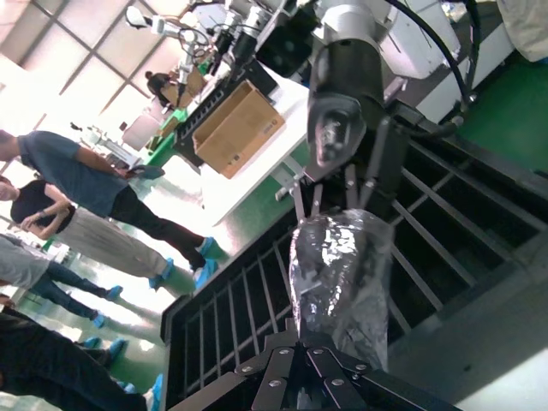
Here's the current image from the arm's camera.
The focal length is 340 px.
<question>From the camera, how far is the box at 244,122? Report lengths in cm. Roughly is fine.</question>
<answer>115 centimetres</answer>
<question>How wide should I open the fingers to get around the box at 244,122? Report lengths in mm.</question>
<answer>296 millimetres</answer>
